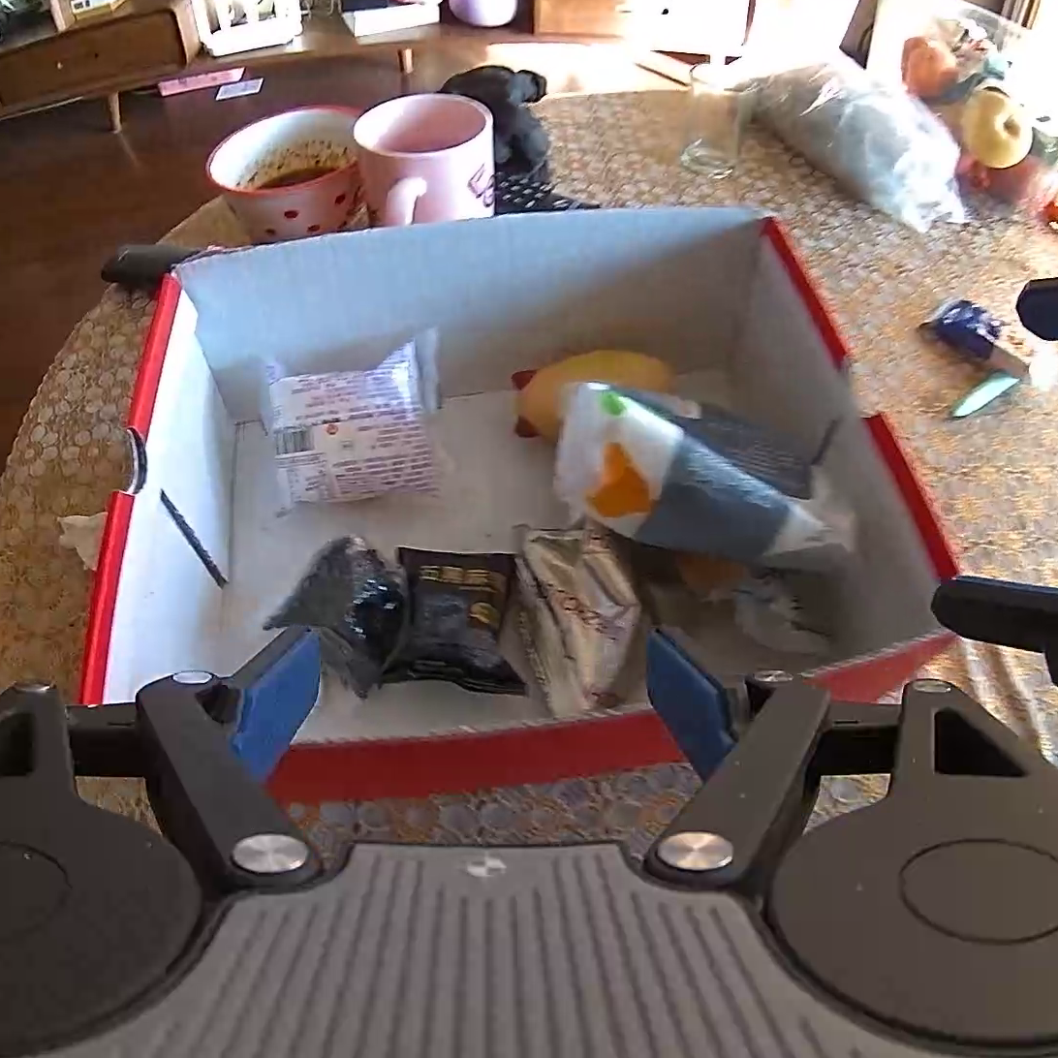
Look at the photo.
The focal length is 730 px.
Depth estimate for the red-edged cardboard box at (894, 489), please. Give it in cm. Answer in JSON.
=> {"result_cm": 22.8}
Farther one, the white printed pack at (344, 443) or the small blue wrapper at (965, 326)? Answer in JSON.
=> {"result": "small blue wrapper"}
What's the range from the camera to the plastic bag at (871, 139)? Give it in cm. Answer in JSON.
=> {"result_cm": 46.0}
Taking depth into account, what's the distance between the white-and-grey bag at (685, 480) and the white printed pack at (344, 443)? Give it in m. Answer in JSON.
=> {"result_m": 0.149}
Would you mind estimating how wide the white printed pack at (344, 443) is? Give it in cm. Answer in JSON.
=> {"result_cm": 7.0}
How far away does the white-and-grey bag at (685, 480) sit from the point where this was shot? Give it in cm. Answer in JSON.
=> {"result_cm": 23.9}
